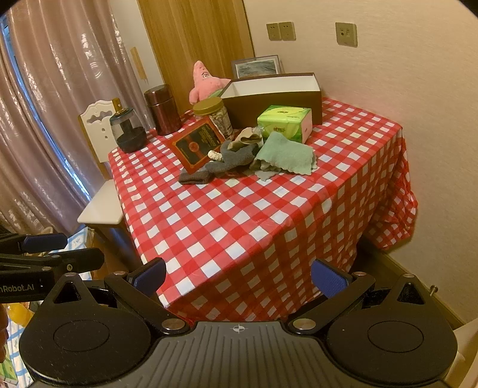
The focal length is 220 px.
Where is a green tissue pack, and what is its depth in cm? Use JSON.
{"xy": [292, 121], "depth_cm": 53.8}
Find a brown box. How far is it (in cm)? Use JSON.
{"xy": [246, 97], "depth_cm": 63.6}
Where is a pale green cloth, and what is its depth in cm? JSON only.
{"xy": [284, 154], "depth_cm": 50.6}
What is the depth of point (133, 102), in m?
1.492
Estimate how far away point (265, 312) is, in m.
0.523
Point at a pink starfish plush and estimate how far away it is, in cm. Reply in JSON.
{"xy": [206, 84], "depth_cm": 82.7}
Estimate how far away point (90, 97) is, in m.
1.267
